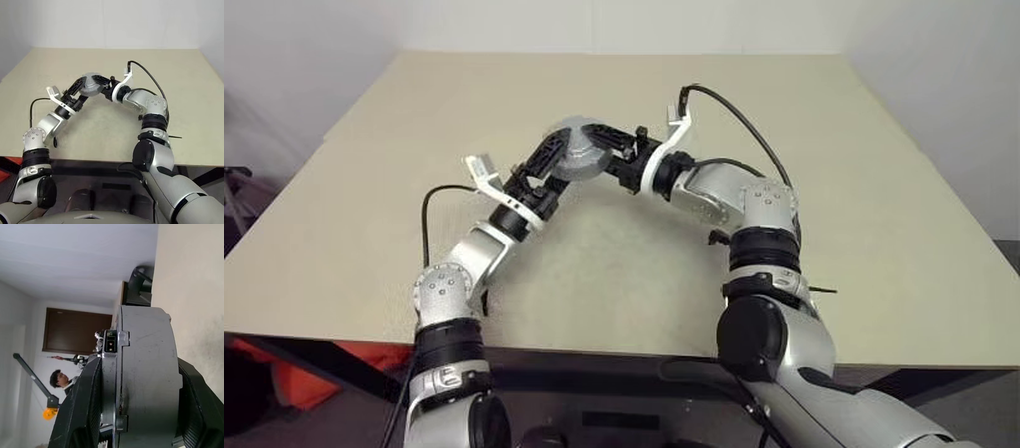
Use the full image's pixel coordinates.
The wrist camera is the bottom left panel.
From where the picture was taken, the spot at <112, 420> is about 74 mm away.
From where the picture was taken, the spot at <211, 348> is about 238 mm away.
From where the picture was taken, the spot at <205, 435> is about 59 mm away.
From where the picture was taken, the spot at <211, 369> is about 233 mm away.
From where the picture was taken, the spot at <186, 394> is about 71 mm away.
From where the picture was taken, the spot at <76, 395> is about 66 mm away.
